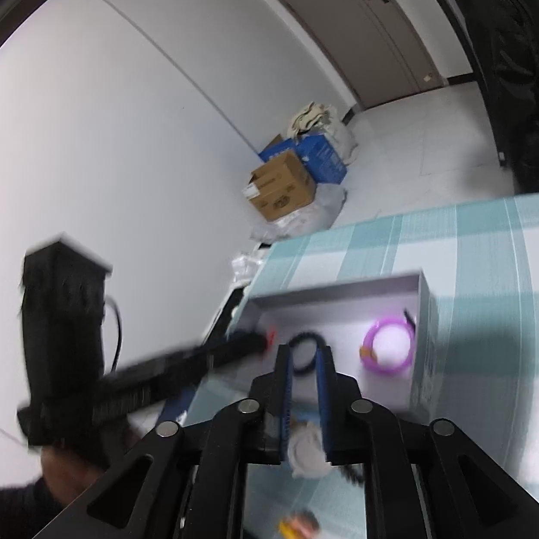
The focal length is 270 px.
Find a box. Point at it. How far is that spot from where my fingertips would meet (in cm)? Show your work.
Where the fingertips would meet: at (305, 357), depth ≈ 12.9 cm
Box: at (280, 187), depth ≈ 110.3 cm
Ahead = object depth - fingertip depth = 110.3 - 12.9 = 97.4 cm
Right of the fingertips ≈ -9.8 cm
Down from the fingertips ≈ -46.2 cm
Total distance = sqrt(ahead^2 + right^2 + down^2) = sqrt(97.4^2 + (-9.8)^2 + (-46.2)^2) = 108.2 cm
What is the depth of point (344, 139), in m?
1.433
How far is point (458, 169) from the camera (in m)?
0.920
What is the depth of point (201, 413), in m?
0.295
